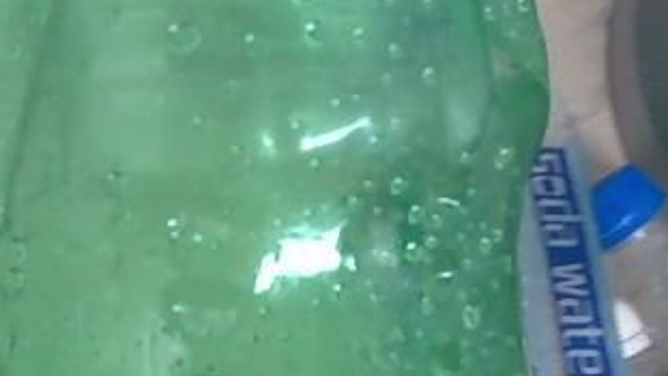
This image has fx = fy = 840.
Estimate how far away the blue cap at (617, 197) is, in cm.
28.0
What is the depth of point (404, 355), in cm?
6.9
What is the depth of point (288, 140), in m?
0.070
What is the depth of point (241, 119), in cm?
7.0
